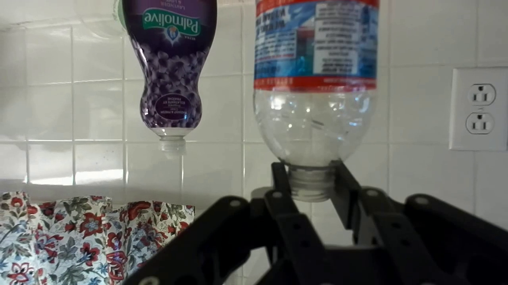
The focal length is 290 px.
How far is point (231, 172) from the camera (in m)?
0.472
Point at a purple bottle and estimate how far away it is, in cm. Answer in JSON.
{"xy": [170, 25], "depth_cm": 30.4}
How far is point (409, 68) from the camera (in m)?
0.403
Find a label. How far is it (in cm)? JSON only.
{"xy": [316, 35], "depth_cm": 12.9}
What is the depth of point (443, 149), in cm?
39.7
